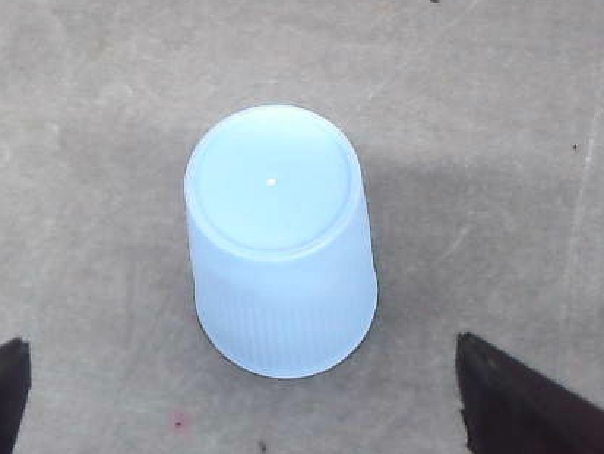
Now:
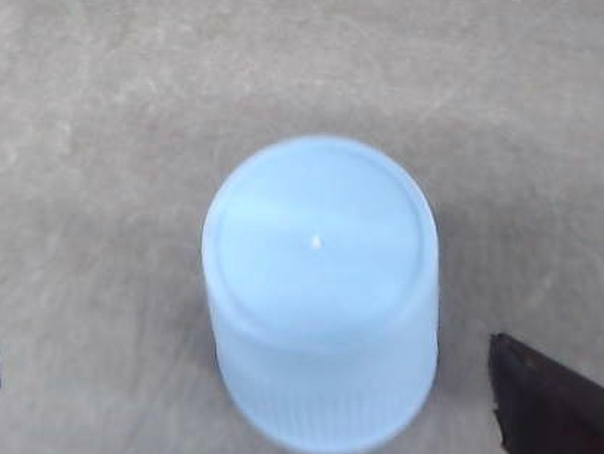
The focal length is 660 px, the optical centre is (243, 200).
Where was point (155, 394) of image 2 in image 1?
[145, 344]
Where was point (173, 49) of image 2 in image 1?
[145, 58]
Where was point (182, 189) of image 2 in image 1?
[159, 175]
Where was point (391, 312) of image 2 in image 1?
[328, 228]
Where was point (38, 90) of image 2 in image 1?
[28, 97]
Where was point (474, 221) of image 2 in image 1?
[404, 188]
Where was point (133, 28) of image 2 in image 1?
[109, 42]
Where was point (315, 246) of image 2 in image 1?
[271, 183]
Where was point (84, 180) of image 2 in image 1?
[73, 172]
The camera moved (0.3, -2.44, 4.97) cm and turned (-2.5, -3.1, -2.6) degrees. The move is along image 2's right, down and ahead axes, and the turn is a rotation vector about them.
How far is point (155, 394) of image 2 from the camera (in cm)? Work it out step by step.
Match in image 1: (145, 344)
Lens distortion: small
Without the rotation = (145, 344) rotated by (2.5, 3.1, 2.6) degrees = (176, 310)
Parallax in y = 310 - 394 = -84 px
Pixels from centre = 310 - 200 = 110 px
Depth = (focal length * move down - pixels from centre * move ahead) / parallax = (660 * (-2.44) - 110 * 4.97) / (-84) = (-1610.4 - 546.7) / (-84) = -2157.1 / (-84) = 25.7 cm
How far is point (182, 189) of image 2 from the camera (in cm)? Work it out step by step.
Match in image 1: (159, 175)
Lens distortion: small
Without the rotation = (159, 175) rotated by (2.5, 3.1, 2.6) degrees = (197, 143)
Parallax in y = 143 - 189 = -46 px
Pixels from centre = 143 - 200 = -57 px
Depth = (focal length * move down - pixels from centre * move ahead) / parallax = (660 * (-2.44) - (-57) * 4.97) / (-46) = (-1610.4 - (-283.29)) / (-46) = -1327.11 / (-46) = 28.9 cm
